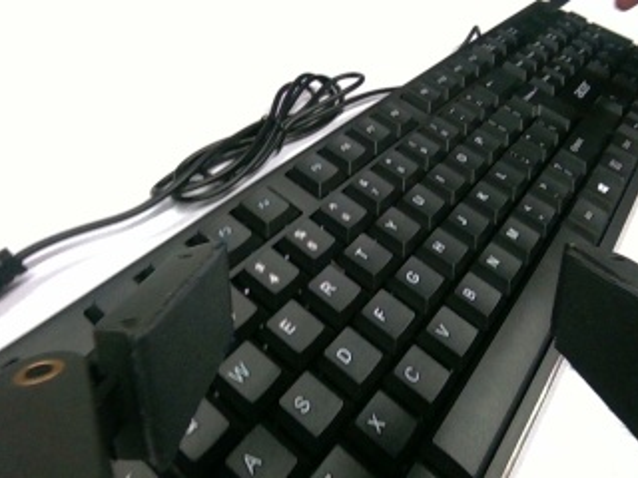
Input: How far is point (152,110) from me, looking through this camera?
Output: 22.6 cm
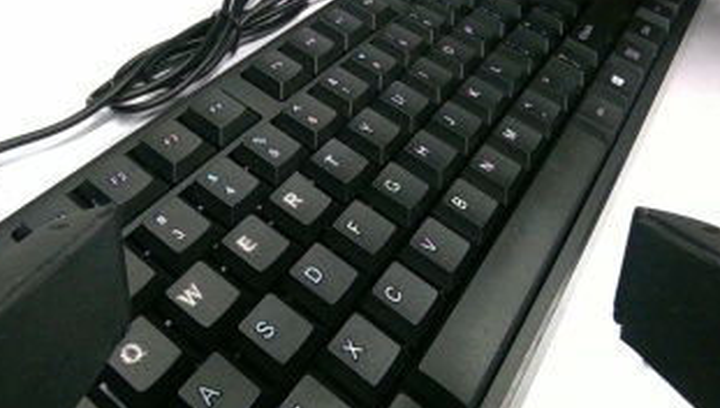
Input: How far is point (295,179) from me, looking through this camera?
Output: 14.6 cm
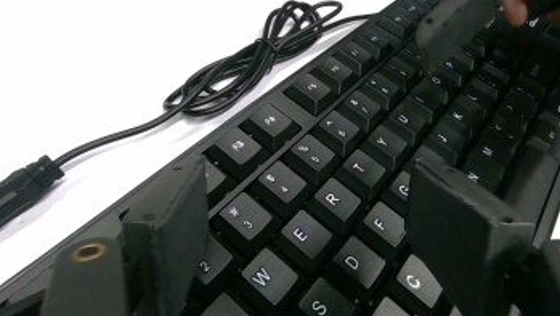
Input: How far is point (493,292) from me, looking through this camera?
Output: 6.7 cm
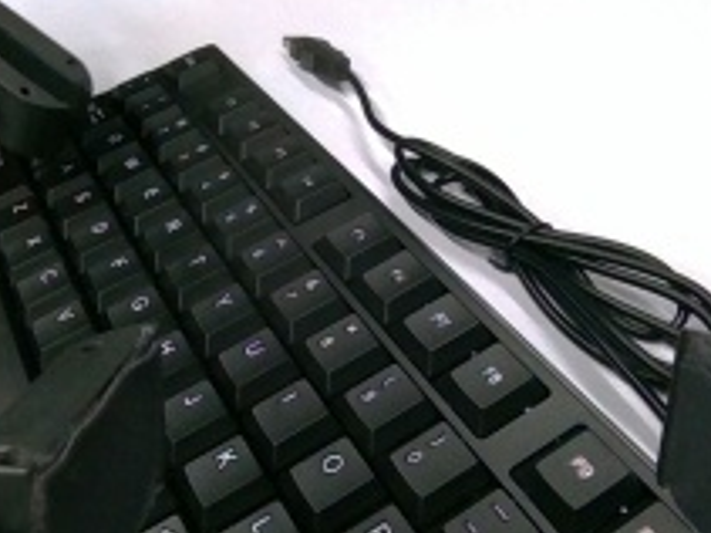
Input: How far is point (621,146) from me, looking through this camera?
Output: 24.5 cm
